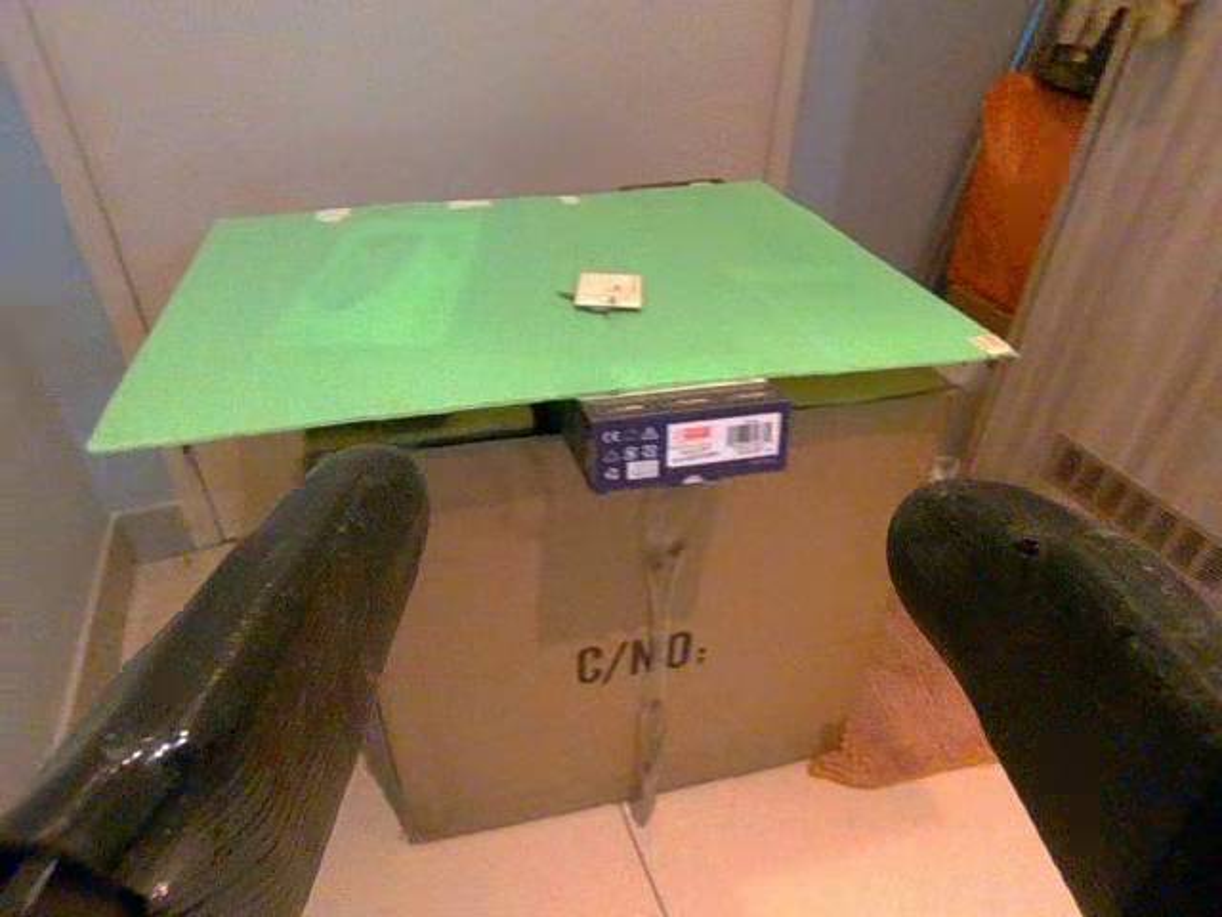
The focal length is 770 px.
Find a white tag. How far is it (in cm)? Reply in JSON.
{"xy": [600, 291], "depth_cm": 59.4}
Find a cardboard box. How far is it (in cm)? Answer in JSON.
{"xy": [554, 631], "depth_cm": 62.6}
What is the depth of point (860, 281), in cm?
64.2
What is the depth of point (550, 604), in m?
0.607
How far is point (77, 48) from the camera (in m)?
0.799
